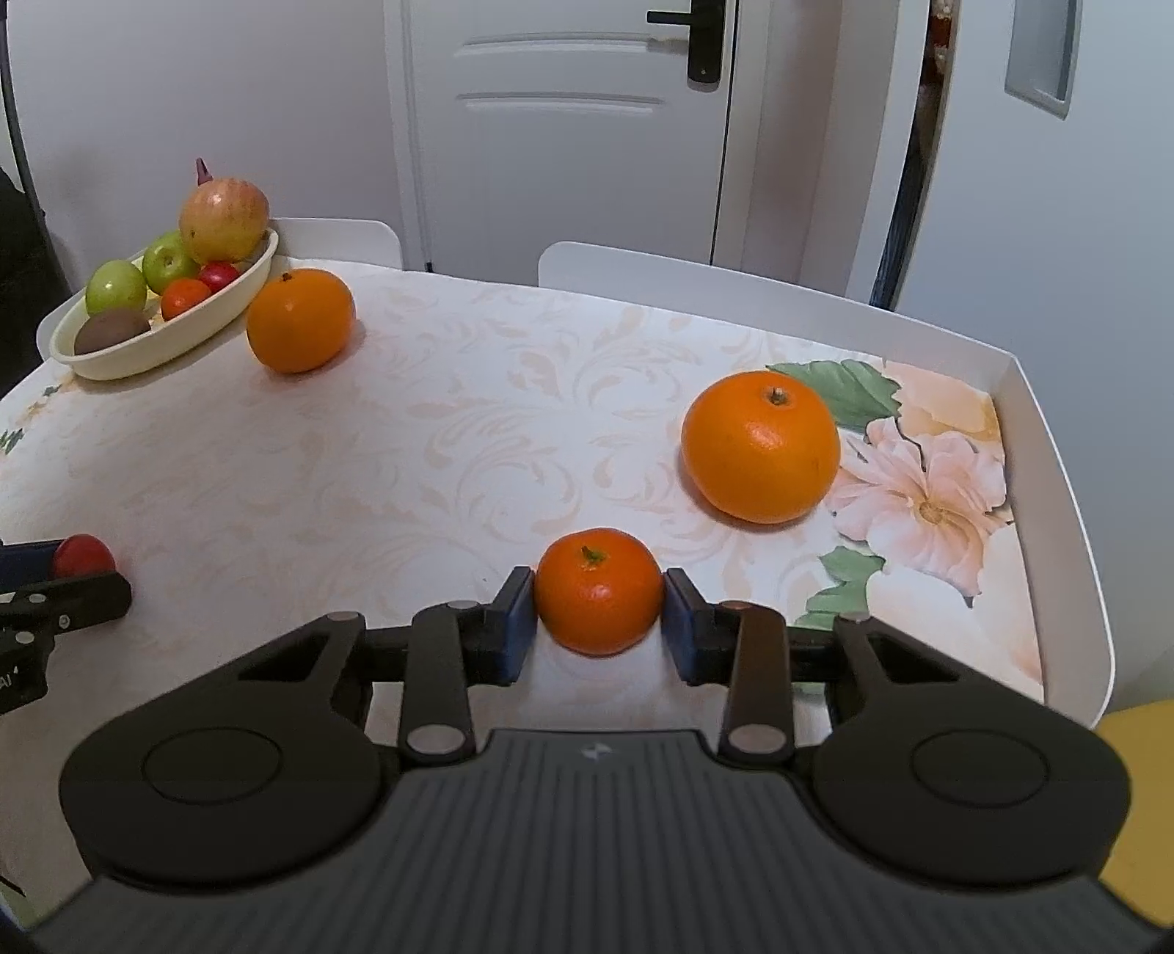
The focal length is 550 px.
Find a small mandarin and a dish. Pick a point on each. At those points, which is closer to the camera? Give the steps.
Small mandarin: at (599, 591), depth ≈ 12.4 cm
Dish: at (183, 334), depth ≈ 25.8 cm
Depths: 12.4 < 25.8
Closer: small mandarin
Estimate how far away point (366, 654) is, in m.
0.085
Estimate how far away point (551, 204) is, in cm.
119.0
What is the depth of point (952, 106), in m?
0.214
